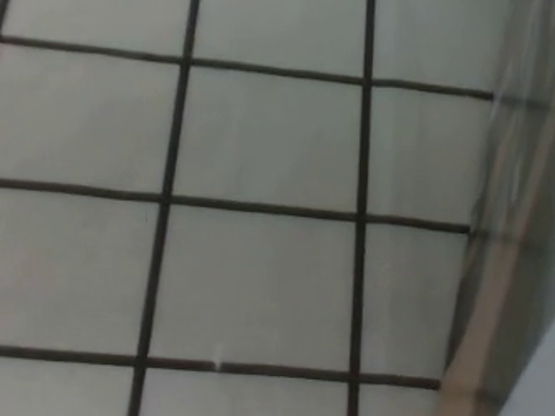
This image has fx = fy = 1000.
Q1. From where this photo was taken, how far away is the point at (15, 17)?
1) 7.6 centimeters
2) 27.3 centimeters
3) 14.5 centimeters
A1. 2

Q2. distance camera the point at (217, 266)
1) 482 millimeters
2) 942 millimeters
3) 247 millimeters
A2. 3

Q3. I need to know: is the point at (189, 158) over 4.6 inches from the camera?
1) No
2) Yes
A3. 2

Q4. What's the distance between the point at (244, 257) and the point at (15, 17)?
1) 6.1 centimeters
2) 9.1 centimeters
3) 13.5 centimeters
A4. 2

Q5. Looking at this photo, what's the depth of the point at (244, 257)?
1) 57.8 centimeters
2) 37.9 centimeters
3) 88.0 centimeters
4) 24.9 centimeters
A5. 4

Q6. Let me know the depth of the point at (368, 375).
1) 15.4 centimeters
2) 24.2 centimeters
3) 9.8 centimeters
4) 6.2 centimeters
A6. 2

